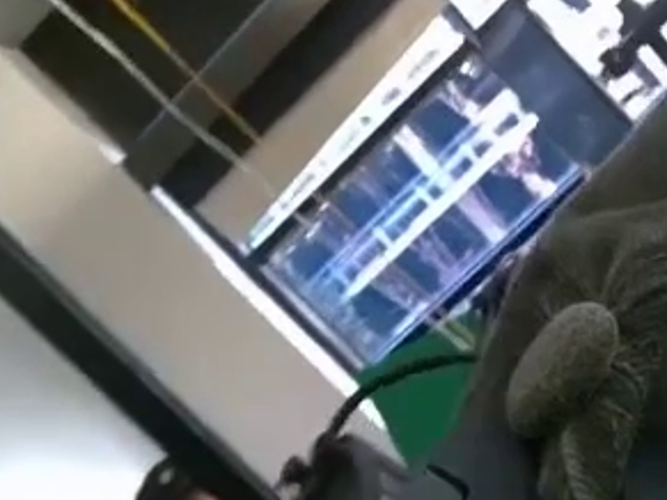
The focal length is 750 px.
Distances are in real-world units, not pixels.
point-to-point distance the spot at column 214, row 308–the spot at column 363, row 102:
1.19 m
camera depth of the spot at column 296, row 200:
3.74 m
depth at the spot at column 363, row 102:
3.59 m
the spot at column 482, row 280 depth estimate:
3.70 m
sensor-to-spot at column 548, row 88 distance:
3.44 m
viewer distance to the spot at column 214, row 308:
3.63 m
